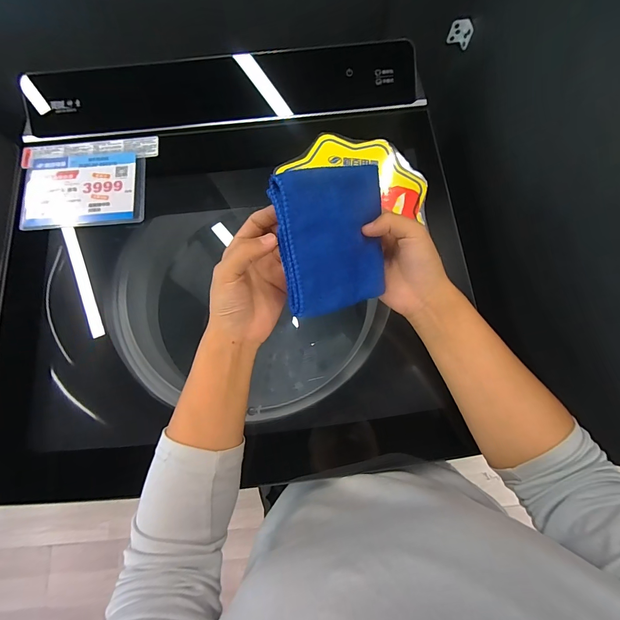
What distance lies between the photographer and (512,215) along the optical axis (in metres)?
0.464

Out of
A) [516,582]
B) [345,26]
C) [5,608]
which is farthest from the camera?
[5,608]

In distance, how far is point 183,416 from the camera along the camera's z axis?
0.291 m

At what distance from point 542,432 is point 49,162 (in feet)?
2.167

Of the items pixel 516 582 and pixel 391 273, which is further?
pixel 391 273

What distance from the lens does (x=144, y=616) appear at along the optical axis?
0.750 feet

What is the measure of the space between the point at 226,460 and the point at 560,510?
0.960ft

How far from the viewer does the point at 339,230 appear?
0.289 m

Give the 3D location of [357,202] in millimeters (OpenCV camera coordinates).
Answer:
(44, -101, 298)

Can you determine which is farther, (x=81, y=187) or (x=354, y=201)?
(x=81, y=187)

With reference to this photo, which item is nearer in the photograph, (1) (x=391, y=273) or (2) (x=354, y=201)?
(2) (x=354, y=201)

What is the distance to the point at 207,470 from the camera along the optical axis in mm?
284

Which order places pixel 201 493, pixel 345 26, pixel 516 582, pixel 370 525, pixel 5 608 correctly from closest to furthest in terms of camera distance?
pixel 516 582 < pixel 370 525 < pixel 201 493 < pixel 345 26 < pixel 5 608

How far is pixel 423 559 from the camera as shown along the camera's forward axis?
20.4 cm

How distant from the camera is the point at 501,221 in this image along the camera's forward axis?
0.489 m

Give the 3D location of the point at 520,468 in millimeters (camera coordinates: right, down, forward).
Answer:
(198, 149, 299)

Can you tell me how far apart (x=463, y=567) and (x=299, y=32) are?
1050mm

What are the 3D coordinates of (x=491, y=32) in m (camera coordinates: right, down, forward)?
(0.281, -0.430, 0.492)

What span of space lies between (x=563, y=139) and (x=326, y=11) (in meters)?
0.674

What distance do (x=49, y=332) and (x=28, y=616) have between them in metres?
1.541

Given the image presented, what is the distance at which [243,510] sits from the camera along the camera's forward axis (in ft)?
2.744

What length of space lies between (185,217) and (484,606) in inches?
26.78

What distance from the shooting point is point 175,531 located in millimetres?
269
